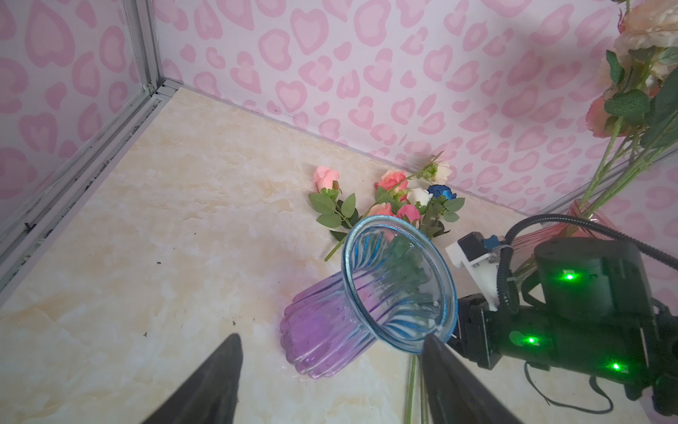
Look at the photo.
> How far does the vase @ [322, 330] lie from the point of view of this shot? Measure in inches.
9.4 in.
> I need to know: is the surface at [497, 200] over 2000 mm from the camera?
Nope.
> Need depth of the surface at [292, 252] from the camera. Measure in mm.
403 mm.
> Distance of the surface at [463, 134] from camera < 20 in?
Nope.
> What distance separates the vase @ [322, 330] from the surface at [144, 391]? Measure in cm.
20.2 cm.
